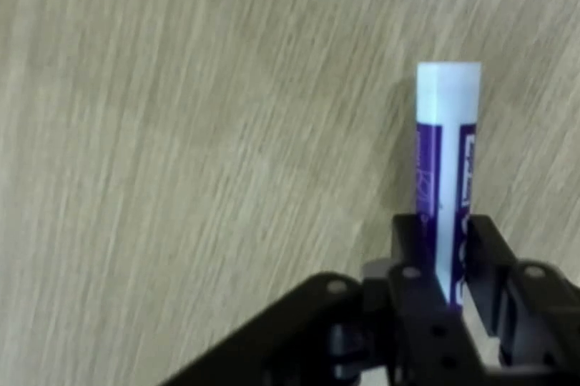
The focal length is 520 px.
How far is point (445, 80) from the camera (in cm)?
14.7
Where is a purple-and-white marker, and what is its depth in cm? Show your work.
Pixel: (447, 78)
Opposite edges: (416, 182), (470, 185)
Span in pixels = sqrt((470 - 416)**2 + (185 - 182)**2) = 54 px
Actual span ~ 1.6 cm
Depth = focal length * actual span / span in pixels = 520 * 1.6 / 54 = 15.4 cm
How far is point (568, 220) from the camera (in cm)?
18.6
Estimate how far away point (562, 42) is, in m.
0.168
